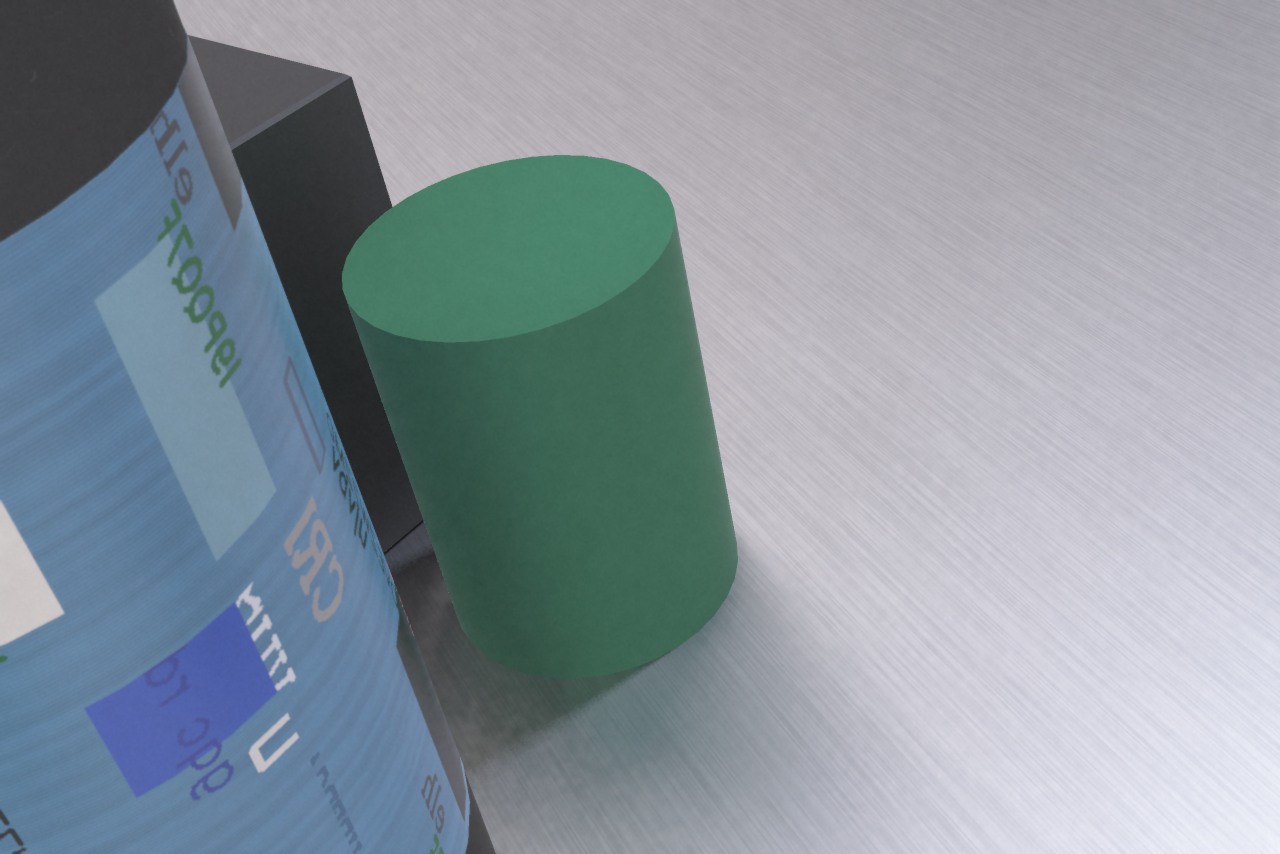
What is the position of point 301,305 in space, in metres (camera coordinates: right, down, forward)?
(-0.061, -0.022, 0.284)

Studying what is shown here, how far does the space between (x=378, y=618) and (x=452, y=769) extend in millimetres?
34

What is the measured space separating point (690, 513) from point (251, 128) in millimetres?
99

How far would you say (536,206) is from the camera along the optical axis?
10.50 inches

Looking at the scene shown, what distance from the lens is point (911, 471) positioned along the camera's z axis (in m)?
0.312

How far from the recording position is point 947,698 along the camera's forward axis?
265mm

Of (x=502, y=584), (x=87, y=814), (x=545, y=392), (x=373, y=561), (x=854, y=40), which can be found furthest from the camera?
(x=854, y=40)

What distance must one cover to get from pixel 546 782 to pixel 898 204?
18.6cm

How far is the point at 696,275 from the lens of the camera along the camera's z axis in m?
0.380

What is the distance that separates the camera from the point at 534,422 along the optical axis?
0.812 feet

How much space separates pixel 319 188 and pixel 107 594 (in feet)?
0.483

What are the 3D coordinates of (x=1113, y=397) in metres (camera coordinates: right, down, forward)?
(0.095, -0.006, 0.318)

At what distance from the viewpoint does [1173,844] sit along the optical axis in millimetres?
236

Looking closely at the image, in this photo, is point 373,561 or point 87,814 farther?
point 373,561

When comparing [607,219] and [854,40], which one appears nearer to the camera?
[607,219]

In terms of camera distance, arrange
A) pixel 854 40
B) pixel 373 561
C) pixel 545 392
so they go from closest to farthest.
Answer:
pixel 373 561
pixel 545 392
pixel 854 40

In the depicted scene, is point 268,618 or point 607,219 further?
point 607,219

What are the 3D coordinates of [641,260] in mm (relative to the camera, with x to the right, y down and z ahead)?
(0, -26, 248)

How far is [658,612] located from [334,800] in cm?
11.0

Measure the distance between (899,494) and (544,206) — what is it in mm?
93

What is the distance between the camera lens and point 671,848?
252 mm

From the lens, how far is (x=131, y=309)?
137 mm

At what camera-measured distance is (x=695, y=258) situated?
386 millimetres
